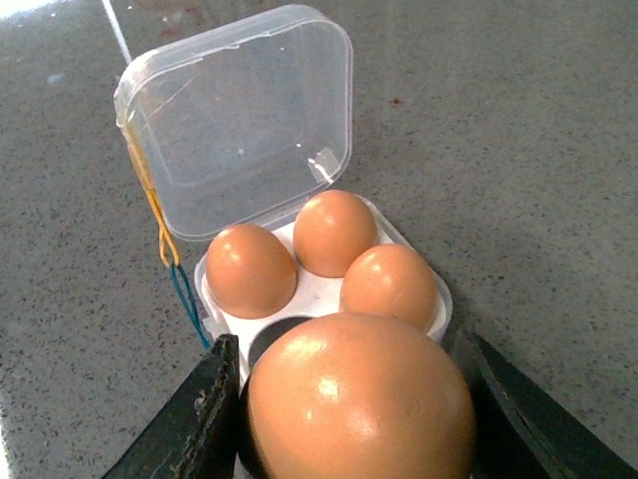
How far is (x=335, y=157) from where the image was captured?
0.275 meters

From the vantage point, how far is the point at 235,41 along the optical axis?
194 millimetres

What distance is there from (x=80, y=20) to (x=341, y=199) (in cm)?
47.7

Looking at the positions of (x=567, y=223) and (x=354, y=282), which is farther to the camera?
(x=567, y=223)

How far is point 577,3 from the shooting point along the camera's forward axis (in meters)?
0.488

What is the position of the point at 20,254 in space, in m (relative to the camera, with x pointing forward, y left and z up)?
(0.314, 0.193, -0.010)

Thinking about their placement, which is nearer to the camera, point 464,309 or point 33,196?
point 464,309

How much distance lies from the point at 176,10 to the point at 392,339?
0.570m

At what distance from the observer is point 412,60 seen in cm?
44.6

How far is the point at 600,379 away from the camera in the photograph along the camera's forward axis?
0.765 feet

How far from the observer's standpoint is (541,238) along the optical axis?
0.294 metres

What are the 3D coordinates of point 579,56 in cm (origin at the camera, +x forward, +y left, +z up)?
(42.3, -21.5, 15.2)

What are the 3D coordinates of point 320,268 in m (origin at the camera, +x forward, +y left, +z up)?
(0.244, 0.000, -0.014)

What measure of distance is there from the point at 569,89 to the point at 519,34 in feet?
0.316

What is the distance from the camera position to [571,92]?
1.279 ft

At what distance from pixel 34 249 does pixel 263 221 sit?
0.538 ft

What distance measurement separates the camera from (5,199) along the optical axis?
35.2cm

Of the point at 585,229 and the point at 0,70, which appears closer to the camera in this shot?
the point at 585,229

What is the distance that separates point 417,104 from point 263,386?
0.350 m

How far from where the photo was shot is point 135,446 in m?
0.068

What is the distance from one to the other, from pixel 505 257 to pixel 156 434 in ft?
0.828

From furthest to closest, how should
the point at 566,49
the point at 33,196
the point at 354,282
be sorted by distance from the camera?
the point at 566,49
the point at 33,196
the point at 354,282

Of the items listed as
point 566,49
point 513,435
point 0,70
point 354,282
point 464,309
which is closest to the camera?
point 513,435
